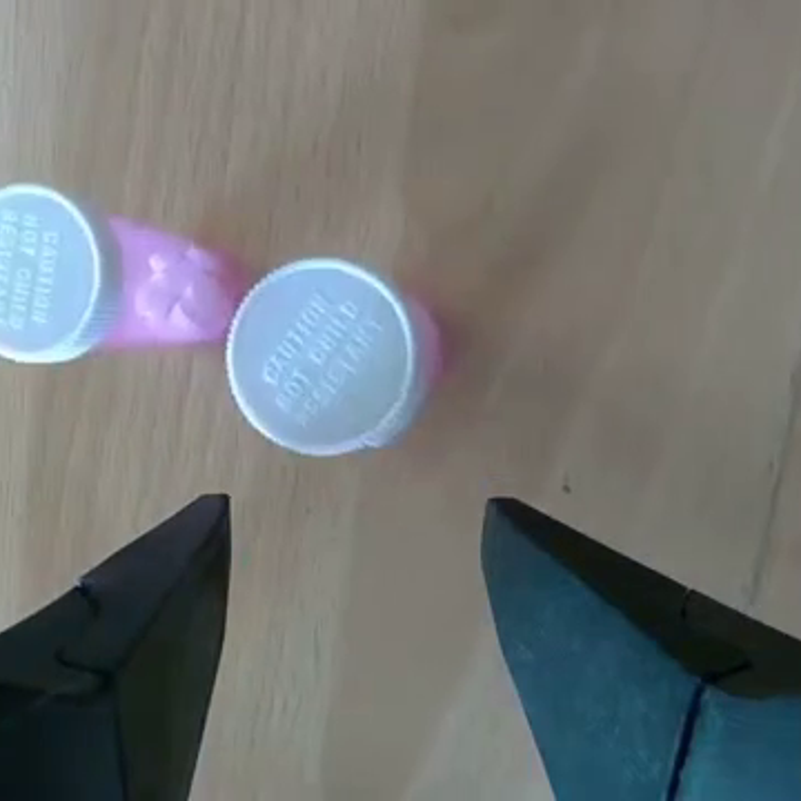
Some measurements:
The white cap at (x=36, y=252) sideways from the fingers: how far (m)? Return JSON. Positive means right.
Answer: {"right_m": -0.049}
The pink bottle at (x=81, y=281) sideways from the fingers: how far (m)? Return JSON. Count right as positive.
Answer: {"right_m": -0.042}
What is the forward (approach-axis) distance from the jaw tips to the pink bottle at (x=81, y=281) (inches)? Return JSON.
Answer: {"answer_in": 0.3}
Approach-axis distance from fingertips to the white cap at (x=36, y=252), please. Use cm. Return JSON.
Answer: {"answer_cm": 1.0}
